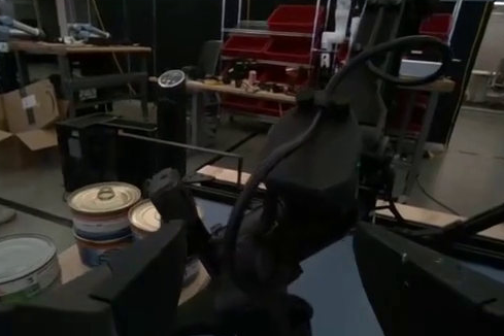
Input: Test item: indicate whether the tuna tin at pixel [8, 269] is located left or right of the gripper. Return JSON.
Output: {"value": "left"}
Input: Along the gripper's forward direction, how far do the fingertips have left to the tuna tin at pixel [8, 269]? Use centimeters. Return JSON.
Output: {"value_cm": 16.7}
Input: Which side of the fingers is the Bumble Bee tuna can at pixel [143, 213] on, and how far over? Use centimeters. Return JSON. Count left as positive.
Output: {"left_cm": 12.8}
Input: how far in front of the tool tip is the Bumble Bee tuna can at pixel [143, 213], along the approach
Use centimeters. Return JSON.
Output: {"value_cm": 25.3}
